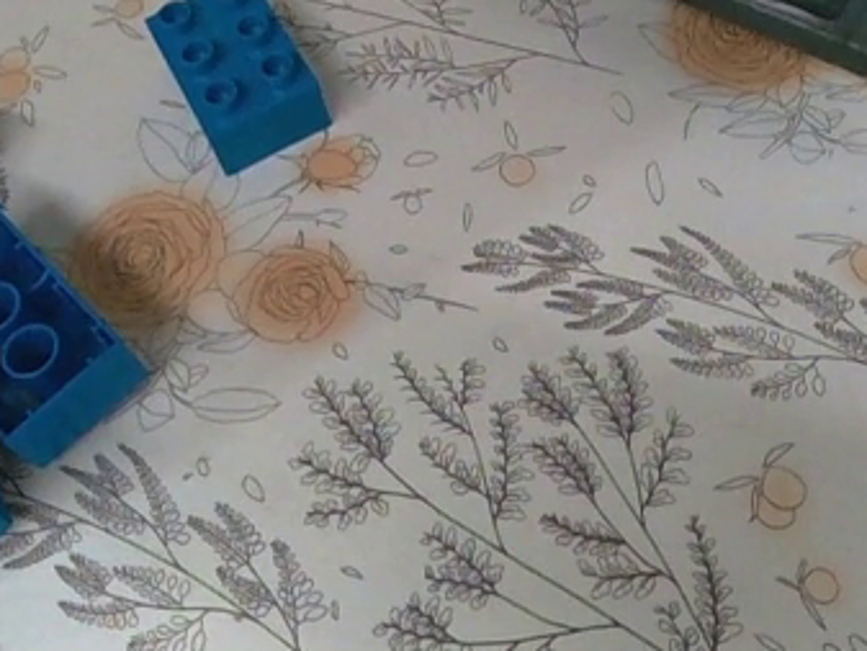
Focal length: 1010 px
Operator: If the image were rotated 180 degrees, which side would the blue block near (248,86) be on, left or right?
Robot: right
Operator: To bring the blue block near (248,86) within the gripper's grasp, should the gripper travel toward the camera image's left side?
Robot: yes
